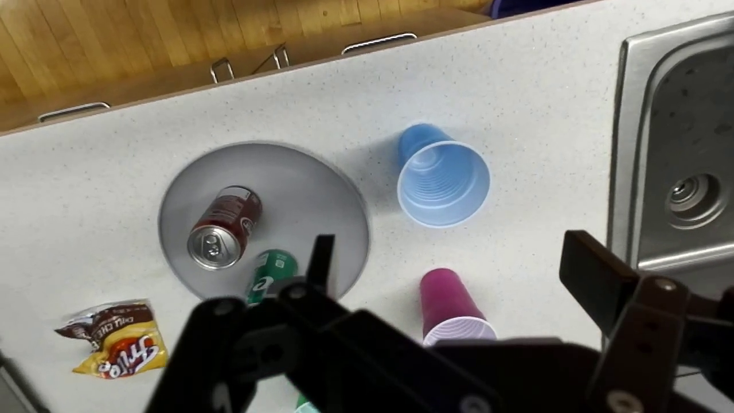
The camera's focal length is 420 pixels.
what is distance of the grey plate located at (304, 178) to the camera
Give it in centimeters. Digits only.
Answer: 51.0
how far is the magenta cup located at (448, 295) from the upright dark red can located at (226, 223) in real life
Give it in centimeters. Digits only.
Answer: 27.9
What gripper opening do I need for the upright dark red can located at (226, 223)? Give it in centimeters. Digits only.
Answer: 5.4
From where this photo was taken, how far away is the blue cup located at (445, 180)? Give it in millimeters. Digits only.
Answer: 475
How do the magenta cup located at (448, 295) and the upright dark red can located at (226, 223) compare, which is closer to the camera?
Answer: upright dark red can
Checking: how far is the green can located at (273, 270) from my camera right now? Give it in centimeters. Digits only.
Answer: 51.2
